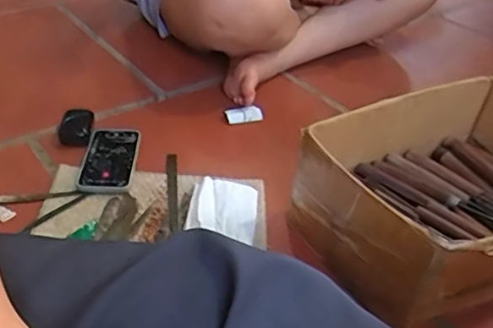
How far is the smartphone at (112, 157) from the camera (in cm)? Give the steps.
Opposite edges: (77, 188), (139, 132)
Physical size across the view ≈ 13.0 cm
Size in the image = √((139 - 77)² + (188 - 132)²) = 84 px
Focal length ≈ 540 px
Depth = focal length × physical size / size in the image = 540 × 13.0 / 84 = 83.6 cm
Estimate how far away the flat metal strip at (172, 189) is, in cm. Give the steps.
Opposite edges: (171, 154), (174, 233)
Physical size across the view ≈ 11.8 cm
Size in the image = √((174 - 171)² + (233 - 154)²) = 79 px
Depth = focal length × physical size / size in the image = 540 × 11.8 / 79 = 80.7 cm
